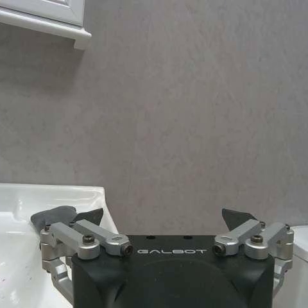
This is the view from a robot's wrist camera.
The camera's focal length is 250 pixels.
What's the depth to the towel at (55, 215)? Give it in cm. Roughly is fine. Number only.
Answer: 57
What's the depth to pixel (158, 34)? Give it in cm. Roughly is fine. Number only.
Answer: 71
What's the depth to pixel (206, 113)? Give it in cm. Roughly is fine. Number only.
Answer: 81
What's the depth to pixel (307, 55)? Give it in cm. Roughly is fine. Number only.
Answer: 90
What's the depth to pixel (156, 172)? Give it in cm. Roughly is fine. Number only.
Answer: 78
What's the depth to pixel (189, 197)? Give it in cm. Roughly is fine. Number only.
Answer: 84
